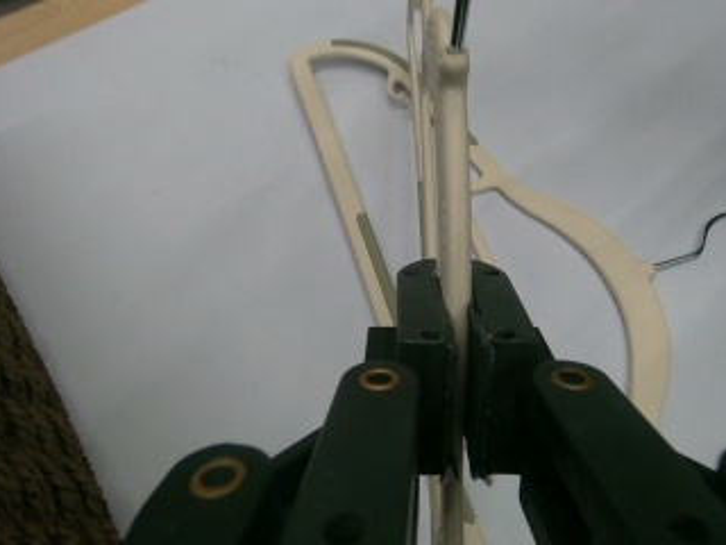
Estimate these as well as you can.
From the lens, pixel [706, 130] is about 268 mm away.
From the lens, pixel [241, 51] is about 333 mm away.
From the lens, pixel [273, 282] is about 243 mm away.
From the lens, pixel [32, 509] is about 151 mm away.
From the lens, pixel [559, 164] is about 264 mm away.
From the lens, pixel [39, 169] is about 292 mm away.
